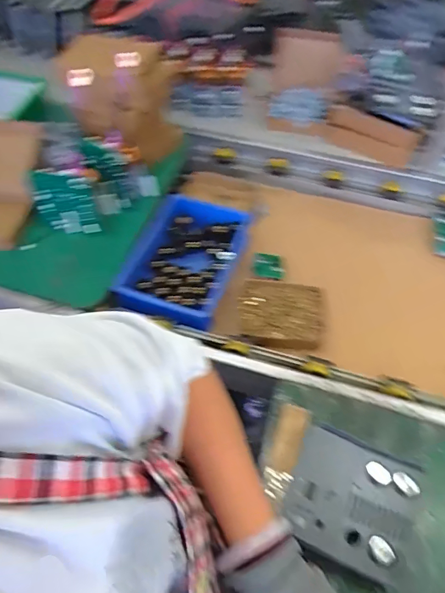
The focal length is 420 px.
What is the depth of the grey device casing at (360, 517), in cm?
59.2
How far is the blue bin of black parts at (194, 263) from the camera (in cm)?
91.4
